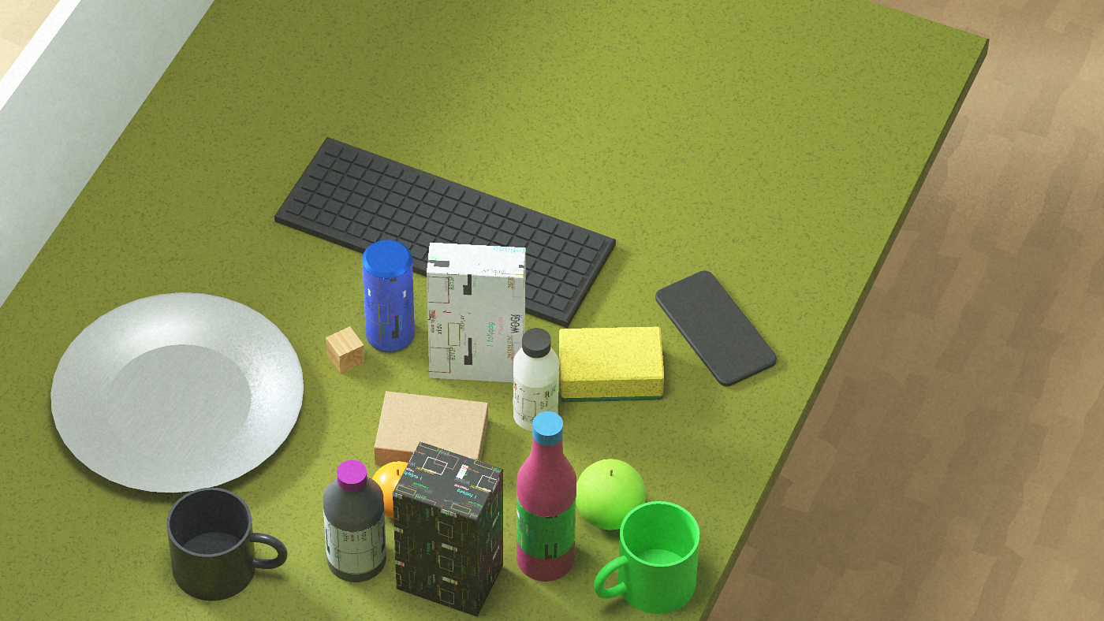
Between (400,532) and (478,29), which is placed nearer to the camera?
(400,532)

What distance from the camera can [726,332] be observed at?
148.71 inches

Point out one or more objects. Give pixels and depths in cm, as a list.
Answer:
- box [449, 528]: 344.7 cm

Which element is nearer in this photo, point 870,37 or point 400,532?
point 400,532

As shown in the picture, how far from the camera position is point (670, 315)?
3792mm

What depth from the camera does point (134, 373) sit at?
12.261 ft

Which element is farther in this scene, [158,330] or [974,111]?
[974,111]

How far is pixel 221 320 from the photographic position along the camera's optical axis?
3770 mm

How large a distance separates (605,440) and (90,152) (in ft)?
2.239

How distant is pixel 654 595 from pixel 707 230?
51.9cm

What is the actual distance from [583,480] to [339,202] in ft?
1.622

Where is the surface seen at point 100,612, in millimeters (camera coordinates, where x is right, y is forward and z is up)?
(-461, 3549, -309)

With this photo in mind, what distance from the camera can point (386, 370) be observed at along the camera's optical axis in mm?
3749

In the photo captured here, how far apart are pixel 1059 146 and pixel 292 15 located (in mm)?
1239

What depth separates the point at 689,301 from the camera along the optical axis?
3.803 m

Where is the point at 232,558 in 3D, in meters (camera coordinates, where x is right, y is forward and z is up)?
(-0.323, 3.513, -0.251)

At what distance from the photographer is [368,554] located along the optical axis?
354.3 cm

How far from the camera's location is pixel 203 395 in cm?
372.0
